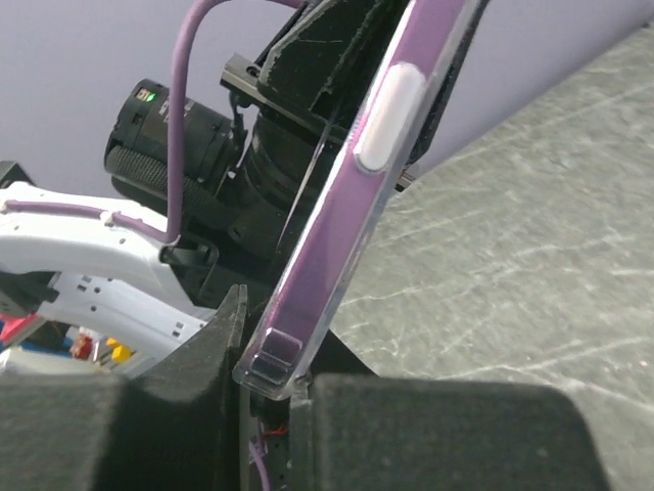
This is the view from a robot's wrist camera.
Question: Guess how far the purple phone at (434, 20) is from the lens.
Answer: 78mm.

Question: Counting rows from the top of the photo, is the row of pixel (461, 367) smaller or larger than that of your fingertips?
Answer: Larger.

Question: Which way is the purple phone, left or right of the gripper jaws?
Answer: Right.

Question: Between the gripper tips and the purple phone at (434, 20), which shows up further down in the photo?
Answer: The gripper tips.

